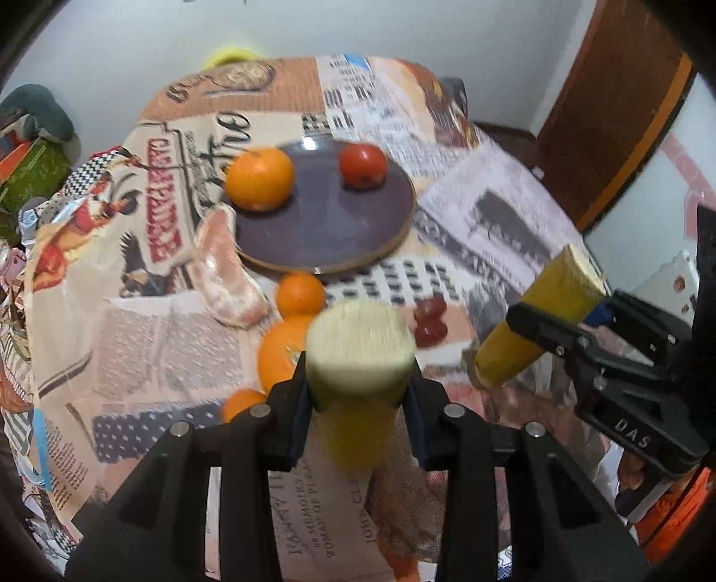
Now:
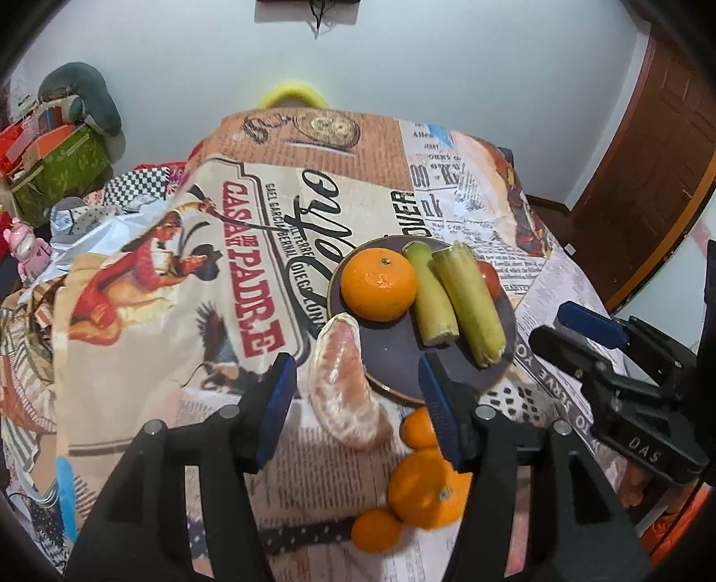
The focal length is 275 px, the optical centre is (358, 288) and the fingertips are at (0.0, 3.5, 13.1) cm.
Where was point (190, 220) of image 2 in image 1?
[119, 174]
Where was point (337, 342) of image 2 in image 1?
[212, 228]
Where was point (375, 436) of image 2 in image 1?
[247, 310]
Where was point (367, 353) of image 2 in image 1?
[247, 238]
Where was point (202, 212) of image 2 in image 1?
[129, 166]
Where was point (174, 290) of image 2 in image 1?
[104, 228]
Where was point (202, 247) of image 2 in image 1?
[130, 193]
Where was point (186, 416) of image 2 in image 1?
[109, 322]
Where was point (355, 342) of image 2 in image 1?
[227, 225]
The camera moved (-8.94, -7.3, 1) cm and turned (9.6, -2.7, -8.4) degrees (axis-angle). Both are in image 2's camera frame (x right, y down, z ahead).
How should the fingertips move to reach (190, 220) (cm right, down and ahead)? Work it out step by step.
Same point in image 1: (119, 174)
Lens distortion: too large to triangulate
Depth ≈ 26.1 cm
Right of the camera ≈ -19.0 cm
Down from the camera ≈ -7.7 cm
From the fingertips = (right, down, depth) - fingertips = (-19.0, -7.7, 26.1) - (0.0, 3.5, 13.1) = (-19.0, -11.2, 13.0) cm
Between the fingers? no
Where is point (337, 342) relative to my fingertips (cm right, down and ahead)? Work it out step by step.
Same point in image 1: (212, 228)
Lens distortion: too large to triangulate
Depth ≈ 20.5 cm
Right of the camera = (x - centre x) × depth / focal length = (337 - 358) × 20.5 / 275 = -1.6 cm
Down from the camera = (y - centre y) × depth / focal length = (342 - 288) × 20.5 / 275 = 4.0 cm
From the fingertips = (right, down, depth) - fingertips = (-1.6, 4.0, 20.5) - (0.0, 3.5, 13.1) = (-1.6, 0.5, 7.4) cm
Between the fingers? no
